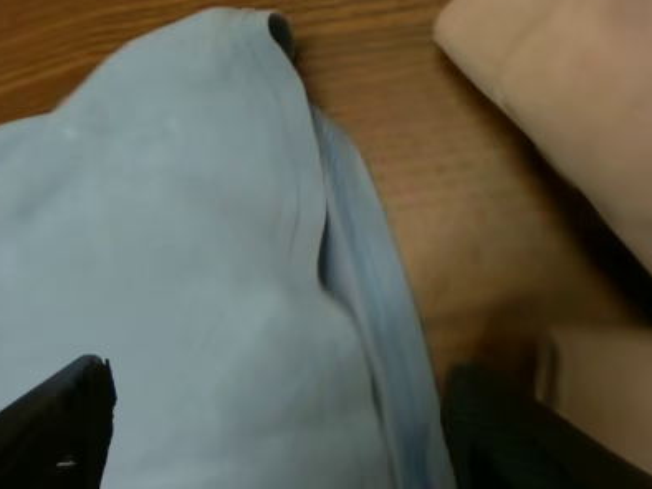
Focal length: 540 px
Which side edge of the image is the blue fabric at column 106, row 232 close to, left or right? Left
Which half of the photo would a careless crop have to discard to lose the part of the tan cloth at column 629, row 28, right or left? Right
